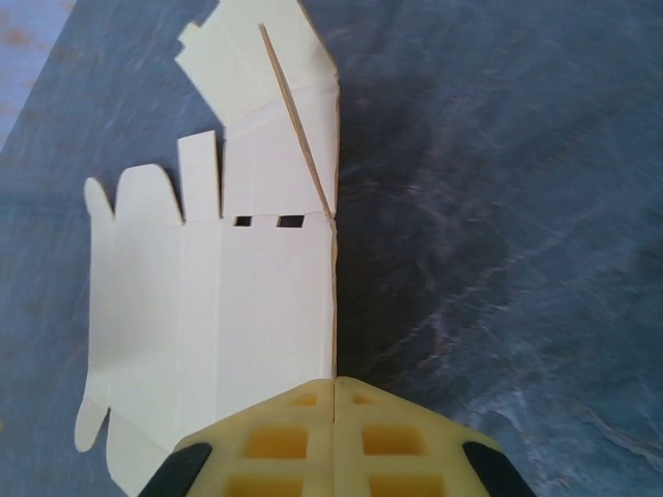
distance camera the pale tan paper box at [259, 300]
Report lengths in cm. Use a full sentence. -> The pale tan paper box at [259, 300] lies at roughly 18.2 centimeters from the camera.
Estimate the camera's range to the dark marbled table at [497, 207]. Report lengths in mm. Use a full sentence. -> Along the camera's viewing axis, the dark marbled table at [497, 207] is 121 millimeters out.
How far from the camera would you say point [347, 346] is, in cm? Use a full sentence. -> The range from the camera to point [347, 346] is 15.8 centimeters.
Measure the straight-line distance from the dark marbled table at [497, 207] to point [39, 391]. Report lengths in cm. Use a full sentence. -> Point [39, 391] lies at a distance from the dark marbled table at [497, 207] of about 50.4 centimeters.
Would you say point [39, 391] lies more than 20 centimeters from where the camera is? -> yes
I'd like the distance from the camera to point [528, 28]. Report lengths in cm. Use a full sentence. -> From the lens, point [528, 28] is about 11.6 centimeters away.
